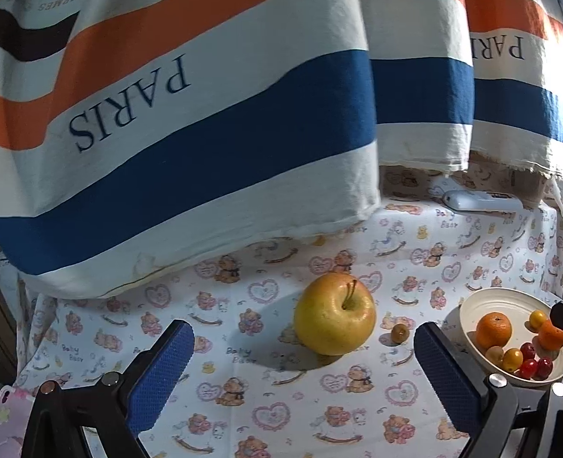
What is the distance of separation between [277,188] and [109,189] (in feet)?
0.496

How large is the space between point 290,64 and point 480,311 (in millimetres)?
382

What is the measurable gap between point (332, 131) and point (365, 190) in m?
0.043

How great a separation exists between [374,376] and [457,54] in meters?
0.335

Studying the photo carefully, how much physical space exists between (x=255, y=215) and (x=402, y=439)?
0.234 m

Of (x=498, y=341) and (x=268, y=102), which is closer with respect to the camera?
(x=268, y=102)

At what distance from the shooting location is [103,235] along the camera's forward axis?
0.203 meters

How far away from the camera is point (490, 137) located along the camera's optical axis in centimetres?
26.4

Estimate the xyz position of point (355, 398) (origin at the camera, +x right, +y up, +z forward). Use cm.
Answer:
(7.0, -16.4, 21.0)

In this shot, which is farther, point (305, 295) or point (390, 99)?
point (305, 295)

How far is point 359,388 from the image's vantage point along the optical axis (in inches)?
8.68

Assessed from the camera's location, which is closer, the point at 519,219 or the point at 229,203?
the point at 229,203

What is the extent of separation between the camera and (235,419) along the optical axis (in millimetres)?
197

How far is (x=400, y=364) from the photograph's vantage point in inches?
9.51

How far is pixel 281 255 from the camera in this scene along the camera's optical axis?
0.947ft

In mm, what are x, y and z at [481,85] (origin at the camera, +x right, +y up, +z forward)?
(274, 211, 250)

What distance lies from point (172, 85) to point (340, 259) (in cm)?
24.9

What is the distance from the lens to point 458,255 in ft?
1.009

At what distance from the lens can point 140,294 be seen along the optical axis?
11.24 inches

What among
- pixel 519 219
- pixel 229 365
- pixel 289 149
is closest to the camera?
pixel 289 149

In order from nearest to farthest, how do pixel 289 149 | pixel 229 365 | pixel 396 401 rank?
pixel 289 149
pixel 396 401
pixel 229 365

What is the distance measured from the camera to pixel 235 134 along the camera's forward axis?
186 mm

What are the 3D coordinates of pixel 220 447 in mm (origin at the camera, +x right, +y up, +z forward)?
(-58, -188, 167)
